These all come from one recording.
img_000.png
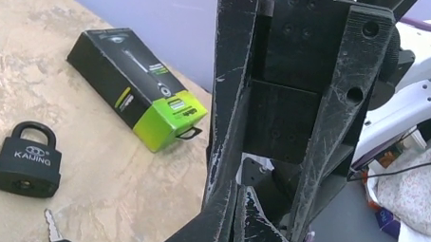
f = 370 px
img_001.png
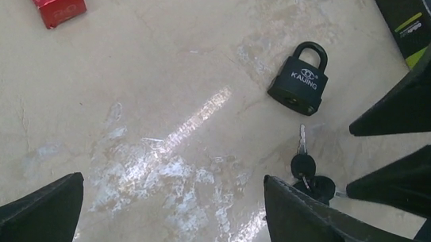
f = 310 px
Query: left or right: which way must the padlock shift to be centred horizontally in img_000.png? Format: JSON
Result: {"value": "right"}
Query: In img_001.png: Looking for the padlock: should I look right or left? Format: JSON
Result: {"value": "right"}
